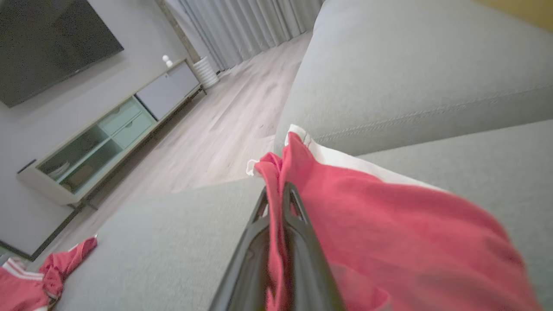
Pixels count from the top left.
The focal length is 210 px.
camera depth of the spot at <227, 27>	3.16 m
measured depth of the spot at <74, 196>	1.49 m
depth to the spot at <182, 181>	1.32 m
